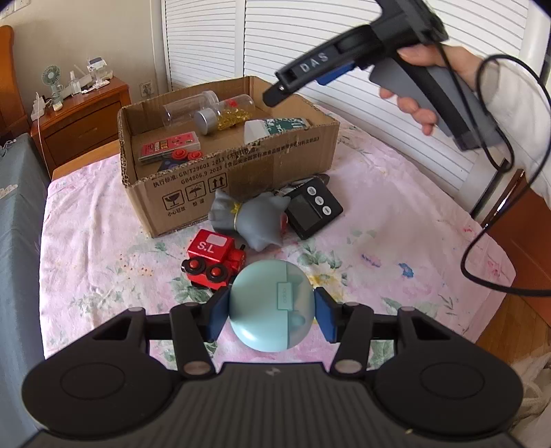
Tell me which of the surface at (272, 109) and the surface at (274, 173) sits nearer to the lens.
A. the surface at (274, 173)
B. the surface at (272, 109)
A
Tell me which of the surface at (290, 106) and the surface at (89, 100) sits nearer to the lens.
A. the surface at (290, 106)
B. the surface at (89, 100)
A
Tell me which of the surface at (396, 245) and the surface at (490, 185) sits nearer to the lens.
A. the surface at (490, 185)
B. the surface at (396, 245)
B
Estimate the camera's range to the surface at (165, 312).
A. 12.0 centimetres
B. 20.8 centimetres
B
